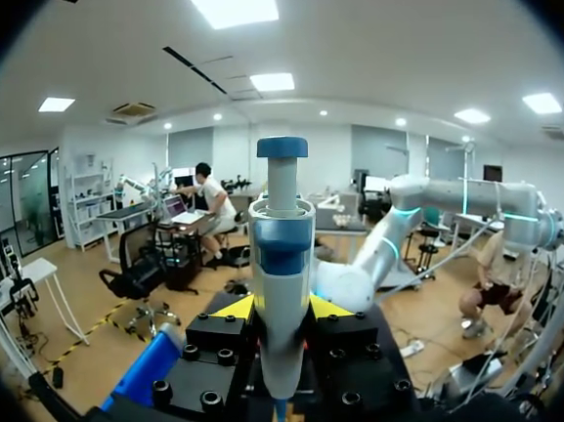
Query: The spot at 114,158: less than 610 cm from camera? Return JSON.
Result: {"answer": true}
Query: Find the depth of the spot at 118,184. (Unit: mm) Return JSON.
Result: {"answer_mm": 2027}
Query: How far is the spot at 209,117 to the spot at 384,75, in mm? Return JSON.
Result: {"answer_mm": 3793}
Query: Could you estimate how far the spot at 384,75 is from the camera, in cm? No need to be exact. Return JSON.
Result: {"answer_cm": 212}
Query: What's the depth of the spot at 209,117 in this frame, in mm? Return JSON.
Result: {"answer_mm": 4319}
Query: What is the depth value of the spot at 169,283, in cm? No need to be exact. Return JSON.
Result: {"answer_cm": 209}
